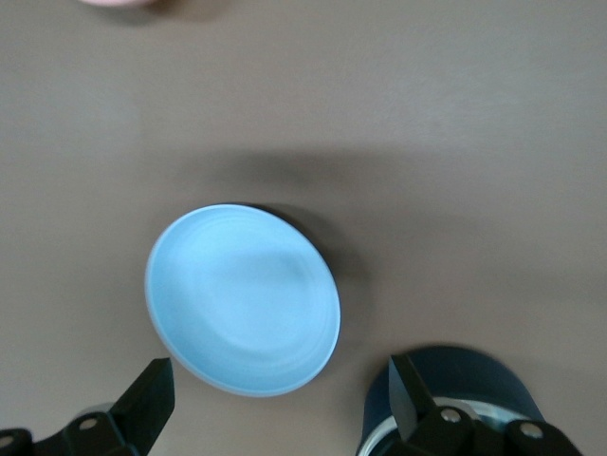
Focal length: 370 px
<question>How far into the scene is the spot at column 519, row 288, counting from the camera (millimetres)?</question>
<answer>319 millimetres</answer>
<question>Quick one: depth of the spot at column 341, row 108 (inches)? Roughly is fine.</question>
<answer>12 inches</answer>
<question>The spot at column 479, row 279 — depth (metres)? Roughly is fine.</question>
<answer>0.32 metres</answer>
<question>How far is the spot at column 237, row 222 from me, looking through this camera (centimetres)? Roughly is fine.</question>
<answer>35 centimetres</answer>
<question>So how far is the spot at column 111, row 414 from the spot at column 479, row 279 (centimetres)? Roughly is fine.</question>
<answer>30 centimetres</answer>
